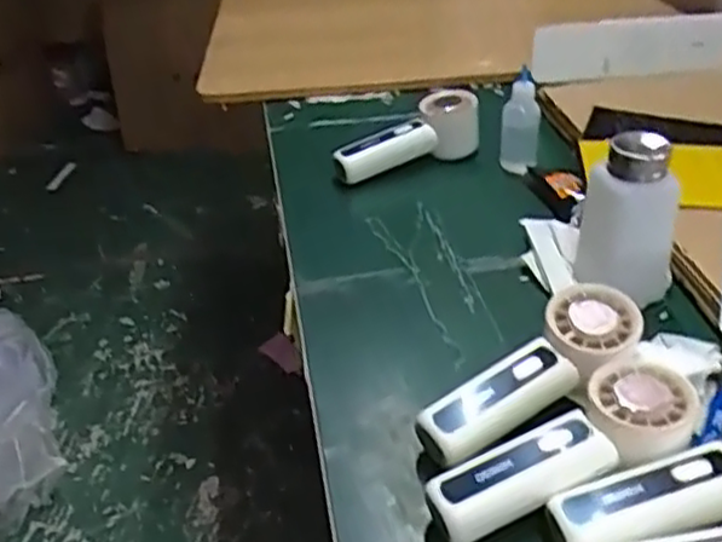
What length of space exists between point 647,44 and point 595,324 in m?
0.562

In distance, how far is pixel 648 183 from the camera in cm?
56.0

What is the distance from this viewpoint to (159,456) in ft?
4.718

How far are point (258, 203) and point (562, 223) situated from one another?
1405 millimetres

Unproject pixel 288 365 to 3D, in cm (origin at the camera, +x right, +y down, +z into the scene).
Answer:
(-15.7, 20.5, 174.2)

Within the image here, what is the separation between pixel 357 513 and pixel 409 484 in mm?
37

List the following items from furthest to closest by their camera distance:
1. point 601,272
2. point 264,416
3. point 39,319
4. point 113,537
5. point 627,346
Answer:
point 39,319 > point 264,416 > point 113,537 > point 601,272 > point 627,346

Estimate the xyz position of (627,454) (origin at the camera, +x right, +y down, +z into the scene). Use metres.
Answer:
(0.145, 0.100, 0.444)

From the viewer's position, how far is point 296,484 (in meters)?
1.529

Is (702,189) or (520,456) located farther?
(702,189)

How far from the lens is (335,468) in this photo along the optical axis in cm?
50.1

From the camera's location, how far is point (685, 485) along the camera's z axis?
422 mm

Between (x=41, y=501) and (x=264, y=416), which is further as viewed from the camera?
(x=264, y=416)

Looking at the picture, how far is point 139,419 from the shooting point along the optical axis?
1.541 meters

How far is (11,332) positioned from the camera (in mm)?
1586

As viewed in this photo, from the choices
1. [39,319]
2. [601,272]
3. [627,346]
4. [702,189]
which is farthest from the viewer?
[39,319]

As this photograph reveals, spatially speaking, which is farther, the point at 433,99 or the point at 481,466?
the point at 433,99

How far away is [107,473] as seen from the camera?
140.8 centimetres

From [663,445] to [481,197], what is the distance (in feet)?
1.430

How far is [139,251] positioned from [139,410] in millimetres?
564

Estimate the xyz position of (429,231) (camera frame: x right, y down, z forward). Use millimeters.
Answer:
(60, -34, 708)

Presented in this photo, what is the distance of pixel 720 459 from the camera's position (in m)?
0.424

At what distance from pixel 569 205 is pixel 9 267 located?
1825 millimetres
